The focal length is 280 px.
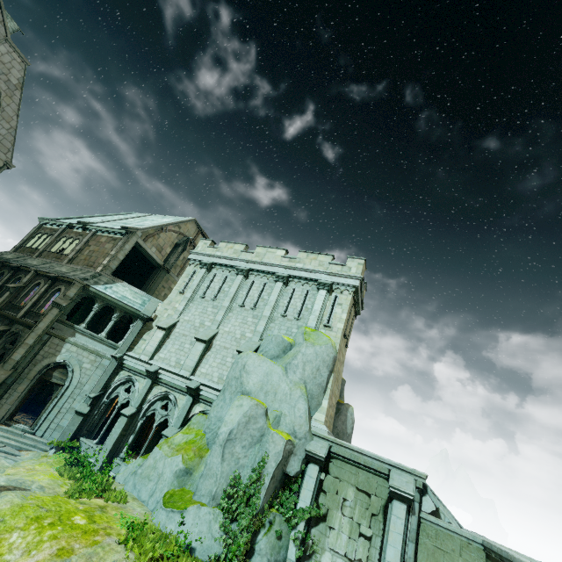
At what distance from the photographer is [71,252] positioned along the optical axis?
76.4 ft

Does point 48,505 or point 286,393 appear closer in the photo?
point 48,505

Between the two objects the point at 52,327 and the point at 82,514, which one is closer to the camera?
the point at 82,514

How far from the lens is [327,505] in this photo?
38.2ft

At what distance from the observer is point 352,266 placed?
18.6 metres

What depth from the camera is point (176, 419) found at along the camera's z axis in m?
15.4

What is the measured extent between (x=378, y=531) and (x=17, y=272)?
1126 inches

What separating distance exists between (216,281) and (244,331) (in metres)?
5.22

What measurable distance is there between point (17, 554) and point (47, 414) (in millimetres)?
11295

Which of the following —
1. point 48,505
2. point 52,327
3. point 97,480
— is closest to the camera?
point 48,505

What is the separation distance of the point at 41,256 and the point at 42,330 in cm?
1086

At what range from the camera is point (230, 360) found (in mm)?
16906

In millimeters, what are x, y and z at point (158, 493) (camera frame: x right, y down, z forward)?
(-5163, 8938, 11844)

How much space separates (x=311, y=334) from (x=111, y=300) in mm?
14091

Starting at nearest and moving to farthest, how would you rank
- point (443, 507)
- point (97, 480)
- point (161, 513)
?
1. point (161, 513)
2. point (443, 507)
3. point (97, 480)

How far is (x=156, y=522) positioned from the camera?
10.6 metres

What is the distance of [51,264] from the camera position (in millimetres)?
22438

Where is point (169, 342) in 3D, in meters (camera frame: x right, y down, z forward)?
(-7.41, 4.13, 18.75)

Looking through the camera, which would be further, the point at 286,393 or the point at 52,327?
the point at 52,327

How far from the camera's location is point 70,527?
852 centimetres

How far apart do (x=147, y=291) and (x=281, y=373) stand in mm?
16029

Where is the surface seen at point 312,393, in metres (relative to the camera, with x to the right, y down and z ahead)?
(1.57, 5.68, 14.14)

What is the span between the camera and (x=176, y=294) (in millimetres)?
21547
